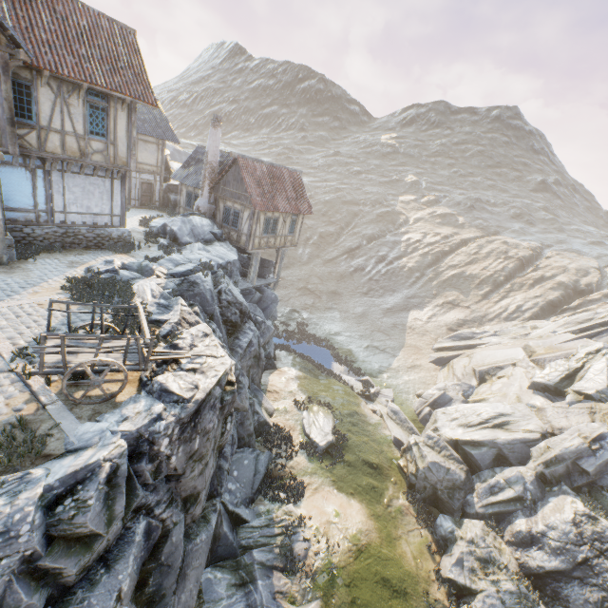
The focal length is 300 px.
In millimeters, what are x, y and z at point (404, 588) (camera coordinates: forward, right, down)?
(11586, 3820, 10844)

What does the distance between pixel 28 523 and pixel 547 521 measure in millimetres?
18310

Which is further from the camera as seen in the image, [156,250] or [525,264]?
[525,264]

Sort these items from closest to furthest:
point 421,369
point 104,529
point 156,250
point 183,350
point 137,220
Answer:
1. point 104,529
2. point 183,350
3. point 156,250
4. point 137,220
5. point 421,369

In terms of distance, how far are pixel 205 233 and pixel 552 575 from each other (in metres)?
24.3

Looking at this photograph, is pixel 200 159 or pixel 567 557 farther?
pixel 200 159

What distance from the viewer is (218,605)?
9.26m

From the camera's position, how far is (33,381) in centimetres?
689

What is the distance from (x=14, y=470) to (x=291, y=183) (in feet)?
77.6

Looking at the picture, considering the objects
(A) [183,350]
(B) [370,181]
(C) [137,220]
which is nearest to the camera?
(A) [183,350]

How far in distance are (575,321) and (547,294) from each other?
40.0 feet

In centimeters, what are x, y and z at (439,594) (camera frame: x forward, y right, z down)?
(1212, 540, 1158)

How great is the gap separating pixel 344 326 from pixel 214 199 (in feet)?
66.6

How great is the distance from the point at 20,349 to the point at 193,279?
7.38 metres

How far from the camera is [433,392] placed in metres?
25.2

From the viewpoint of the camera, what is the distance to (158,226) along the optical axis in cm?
1992

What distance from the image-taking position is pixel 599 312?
25641 millimetres

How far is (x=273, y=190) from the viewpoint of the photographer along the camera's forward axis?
2252 centimetres

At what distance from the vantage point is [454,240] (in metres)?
50.4

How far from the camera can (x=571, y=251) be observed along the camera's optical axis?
155ft

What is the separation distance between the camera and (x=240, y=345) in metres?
16.4

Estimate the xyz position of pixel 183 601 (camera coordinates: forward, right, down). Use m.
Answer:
(8.22, -3.25, 8.05)
